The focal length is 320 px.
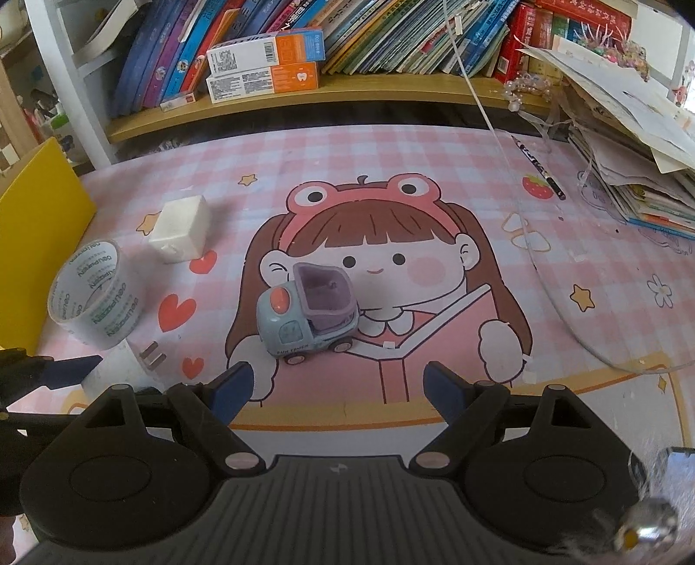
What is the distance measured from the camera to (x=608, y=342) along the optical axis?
180mm

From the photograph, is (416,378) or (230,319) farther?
(230,319)

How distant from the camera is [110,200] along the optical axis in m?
0.33

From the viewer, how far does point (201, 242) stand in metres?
0.25

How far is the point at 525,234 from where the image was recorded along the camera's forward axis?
245mm

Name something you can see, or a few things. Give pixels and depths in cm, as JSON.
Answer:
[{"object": "toy truck", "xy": [306, 314], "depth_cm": 17.0}]

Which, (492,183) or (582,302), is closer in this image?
(582,302)

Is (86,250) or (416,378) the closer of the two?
(416,378)

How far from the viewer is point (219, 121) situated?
0.45 metres

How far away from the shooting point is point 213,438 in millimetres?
62

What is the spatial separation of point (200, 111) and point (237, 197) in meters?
0.18

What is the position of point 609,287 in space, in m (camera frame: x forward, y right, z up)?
(0.207, 0.237, 0.002)

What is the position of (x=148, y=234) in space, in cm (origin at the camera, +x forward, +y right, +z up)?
(27.9, -18.5, 5.5)

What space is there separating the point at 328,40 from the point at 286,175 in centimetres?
22.3

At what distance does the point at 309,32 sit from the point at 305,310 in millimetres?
335

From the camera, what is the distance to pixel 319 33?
0.29 metres

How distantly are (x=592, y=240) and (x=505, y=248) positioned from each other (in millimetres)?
109

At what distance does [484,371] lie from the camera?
18.3 centimetres
